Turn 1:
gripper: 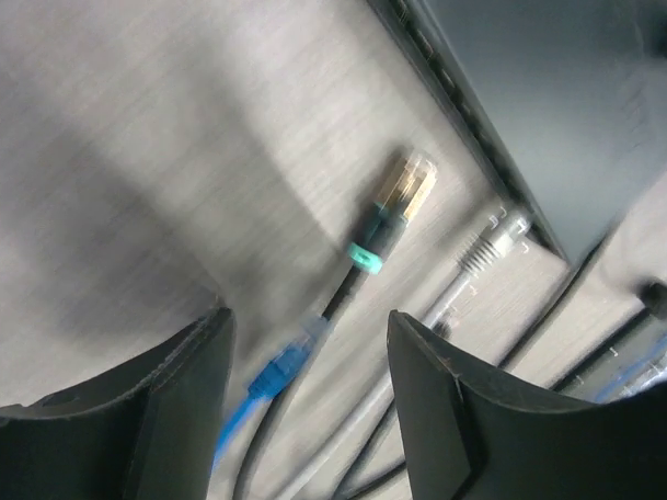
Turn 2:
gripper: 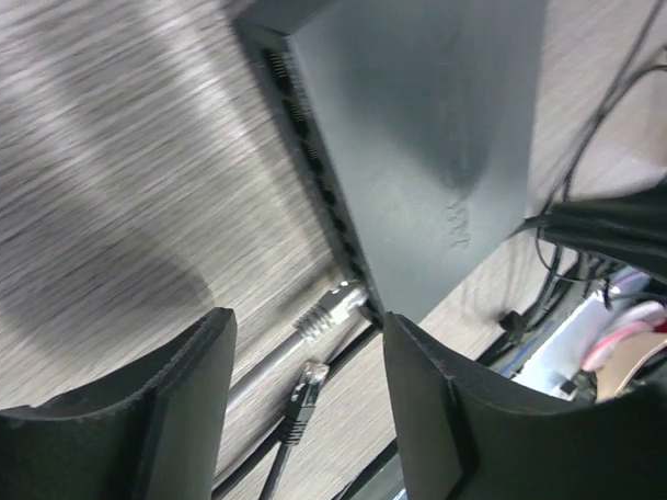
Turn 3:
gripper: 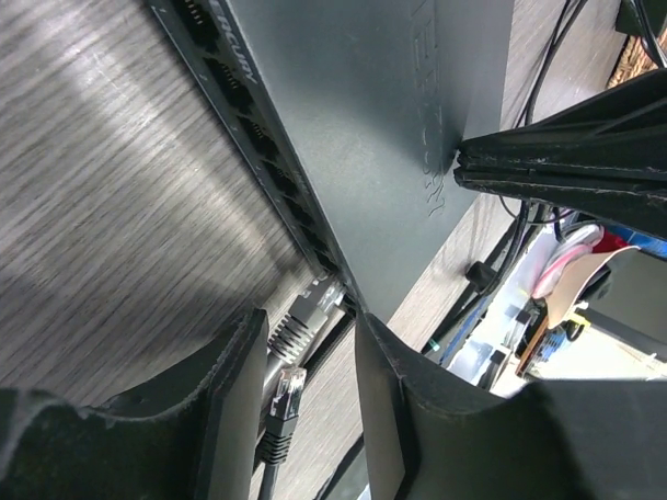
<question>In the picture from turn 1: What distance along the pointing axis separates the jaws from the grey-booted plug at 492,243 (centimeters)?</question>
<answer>3.6 centimetres</answer>
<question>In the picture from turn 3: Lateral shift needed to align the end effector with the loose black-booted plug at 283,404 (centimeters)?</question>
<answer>left 1.2 centimetres</answer>
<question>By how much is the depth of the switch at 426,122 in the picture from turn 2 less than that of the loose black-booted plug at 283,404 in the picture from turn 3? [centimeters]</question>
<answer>4.8 centimetres</answer>
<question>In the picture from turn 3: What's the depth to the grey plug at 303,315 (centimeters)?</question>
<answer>14.3 centimetres</answer>
